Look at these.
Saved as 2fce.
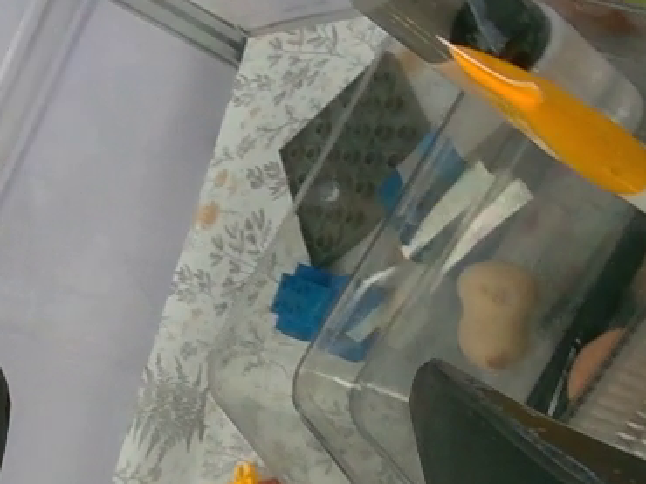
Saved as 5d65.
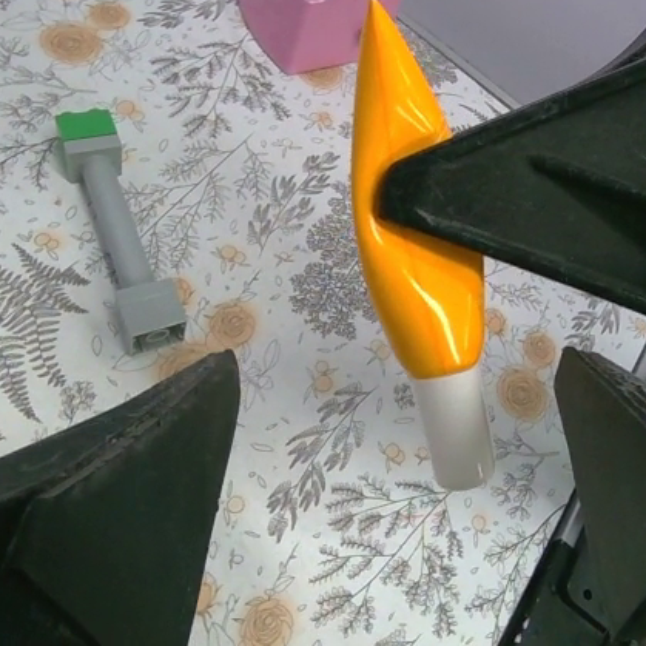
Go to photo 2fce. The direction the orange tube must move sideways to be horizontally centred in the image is left.
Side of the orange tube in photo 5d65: right.
